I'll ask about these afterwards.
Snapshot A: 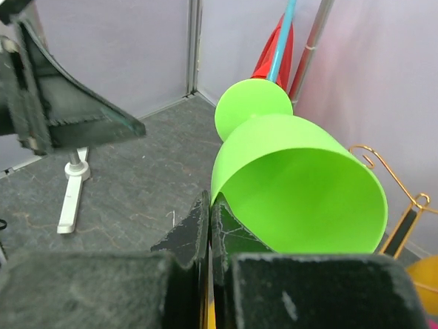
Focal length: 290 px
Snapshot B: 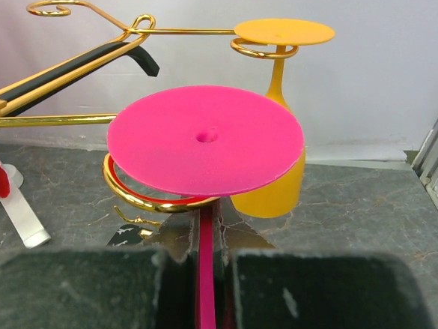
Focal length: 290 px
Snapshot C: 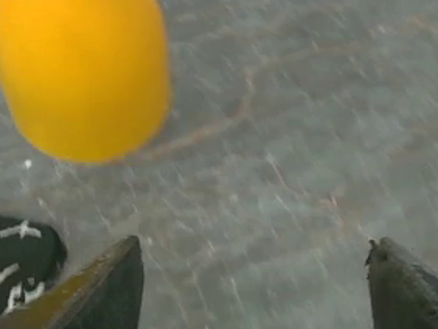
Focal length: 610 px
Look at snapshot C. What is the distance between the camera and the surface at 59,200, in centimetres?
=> 41.9 centimetres.
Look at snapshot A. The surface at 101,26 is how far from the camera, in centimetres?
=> 74.0 centimetres.
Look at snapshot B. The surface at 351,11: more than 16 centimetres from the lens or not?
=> Yes.
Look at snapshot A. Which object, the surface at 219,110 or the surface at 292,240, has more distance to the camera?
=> The surface at 219,110.
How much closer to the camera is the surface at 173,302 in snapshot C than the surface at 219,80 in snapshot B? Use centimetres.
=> 6.8 centimetres.
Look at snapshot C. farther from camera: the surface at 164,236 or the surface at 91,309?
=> The surface at 164,236.
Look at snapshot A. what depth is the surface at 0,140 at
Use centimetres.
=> 71.9 centimetres.
